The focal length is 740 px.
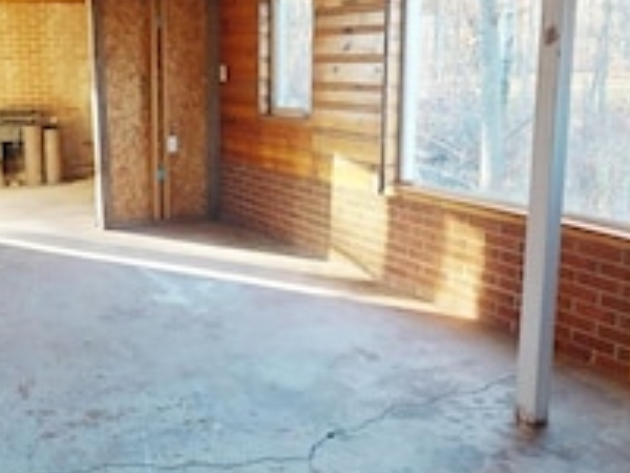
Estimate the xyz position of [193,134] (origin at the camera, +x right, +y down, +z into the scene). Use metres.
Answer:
(-1.11, -0.91, 6.34)

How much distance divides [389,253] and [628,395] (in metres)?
1.72

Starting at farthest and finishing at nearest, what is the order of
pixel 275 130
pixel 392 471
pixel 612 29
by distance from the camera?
pixel 275 130 → pixel 612 29 → pixel 392 471

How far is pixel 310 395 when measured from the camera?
3.21 meters

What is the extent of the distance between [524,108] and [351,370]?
1597 millimetres

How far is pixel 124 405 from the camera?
300 cm

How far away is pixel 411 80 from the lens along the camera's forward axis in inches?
182

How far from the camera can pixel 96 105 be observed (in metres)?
5.84

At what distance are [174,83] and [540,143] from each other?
392cm

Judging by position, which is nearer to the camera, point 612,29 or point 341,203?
point 612,29

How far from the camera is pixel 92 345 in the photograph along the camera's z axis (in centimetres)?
359

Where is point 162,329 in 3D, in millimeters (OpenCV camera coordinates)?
(-833, 477, 3846)

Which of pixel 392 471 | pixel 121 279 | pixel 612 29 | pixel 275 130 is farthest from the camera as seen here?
pixel 275 130

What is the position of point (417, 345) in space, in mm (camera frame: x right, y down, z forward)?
(446, 510, 3810)

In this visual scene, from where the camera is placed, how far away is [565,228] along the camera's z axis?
3703mm

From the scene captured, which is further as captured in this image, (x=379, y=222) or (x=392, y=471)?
(x=379, y=222)

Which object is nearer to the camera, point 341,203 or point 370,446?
point 370,446

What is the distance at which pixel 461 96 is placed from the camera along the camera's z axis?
4.29 meters

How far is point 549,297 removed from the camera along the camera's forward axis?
9.78 ft

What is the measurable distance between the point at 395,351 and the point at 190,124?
10.9 ft

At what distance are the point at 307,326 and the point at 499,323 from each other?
98cm

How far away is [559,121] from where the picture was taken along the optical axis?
2814 mm

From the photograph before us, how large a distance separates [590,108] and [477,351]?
1.23m
